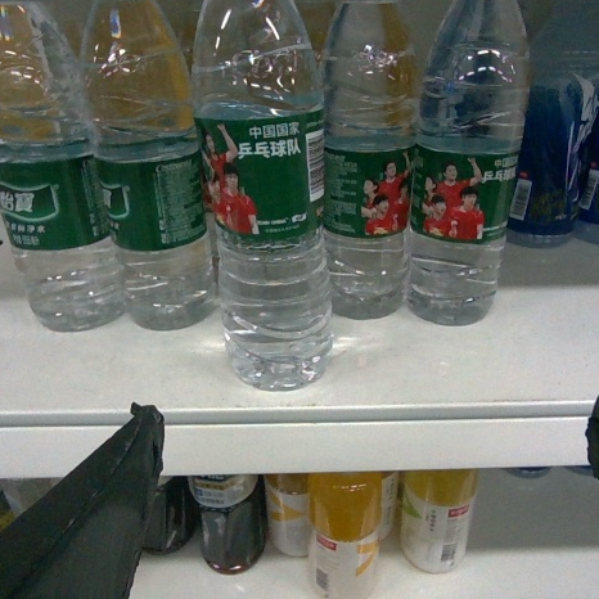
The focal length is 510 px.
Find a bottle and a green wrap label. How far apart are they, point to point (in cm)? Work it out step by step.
Bottle: at (25, 90), depth ≈ 27.6 cm
Green wrap label: at (50, 207), depth ≈ 30.2 cm
Offset in the image plane ≈ 5.9 cm
Depth offset = 30.2 - 27.6 = 2.6 cm
Distance = √(offset in the image plane² + depth offset²) = √(5.9² + 2.6²) = 6.4 cm
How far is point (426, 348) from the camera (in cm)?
32.7
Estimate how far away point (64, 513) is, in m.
0.071
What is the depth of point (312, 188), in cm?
24.4
